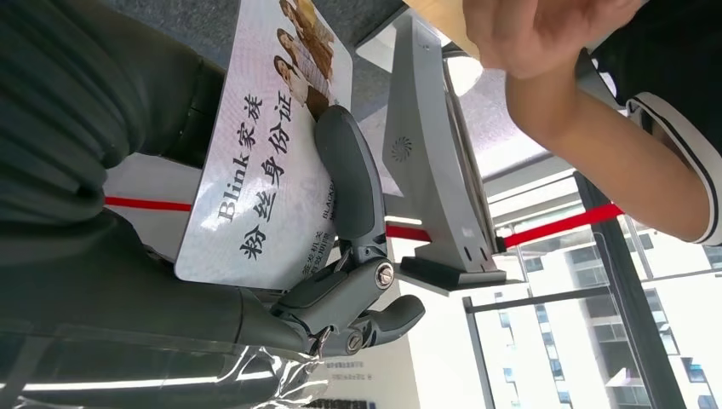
[INFO] distance camera to the spot at (413, 268): 1.2 meters.
[INFO] depth to the spot at (582, 73): 0.8 meters.
[INFO] the spot at (164, 23) depth (from camera): 1.4 meters.
